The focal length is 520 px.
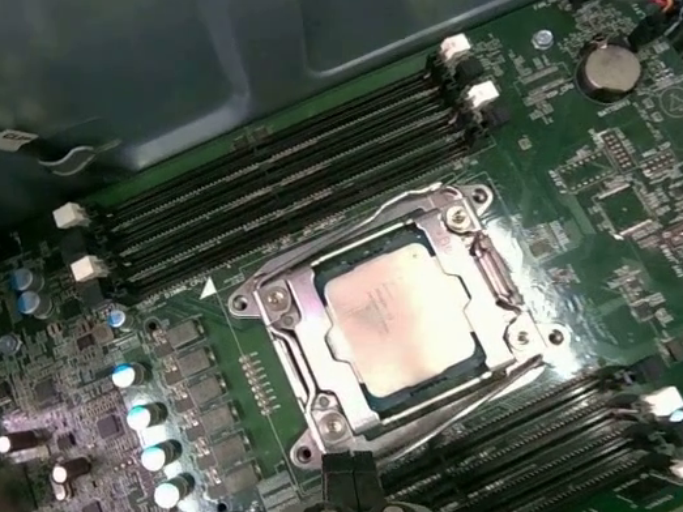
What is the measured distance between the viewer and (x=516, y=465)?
0.547ft

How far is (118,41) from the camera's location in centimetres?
13.9

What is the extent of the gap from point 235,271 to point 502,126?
0.346 feet

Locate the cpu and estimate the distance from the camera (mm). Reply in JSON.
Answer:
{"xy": [397, 318], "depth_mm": 173}

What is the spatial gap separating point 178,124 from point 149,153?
0.054ft

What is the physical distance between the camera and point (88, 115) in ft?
0.526

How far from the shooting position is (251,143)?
0.639 feet

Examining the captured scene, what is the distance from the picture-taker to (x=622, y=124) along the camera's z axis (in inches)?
7.81

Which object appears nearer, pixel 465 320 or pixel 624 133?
pixel 465 320

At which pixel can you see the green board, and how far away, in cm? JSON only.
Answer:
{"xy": [584, 203], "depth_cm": 19.1}

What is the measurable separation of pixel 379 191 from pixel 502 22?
86mm

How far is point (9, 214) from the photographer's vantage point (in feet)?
0.598

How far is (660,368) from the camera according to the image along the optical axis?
15.9cm

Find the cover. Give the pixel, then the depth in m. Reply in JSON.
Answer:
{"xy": [297, 335], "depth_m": 0.175}

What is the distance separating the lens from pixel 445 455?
0.553 ft

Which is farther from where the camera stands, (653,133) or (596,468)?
(653,133)

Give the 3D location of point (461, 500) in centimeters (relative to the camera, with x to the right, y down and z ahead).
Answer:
(3.8, 7.8, 16.4)

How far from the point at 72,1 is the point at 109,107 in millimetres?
43

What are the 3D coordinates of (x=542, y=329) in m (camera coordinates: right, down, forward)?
(0.069, 0.025, 0.179)

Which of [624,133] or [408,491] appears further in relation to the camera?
[624,133]
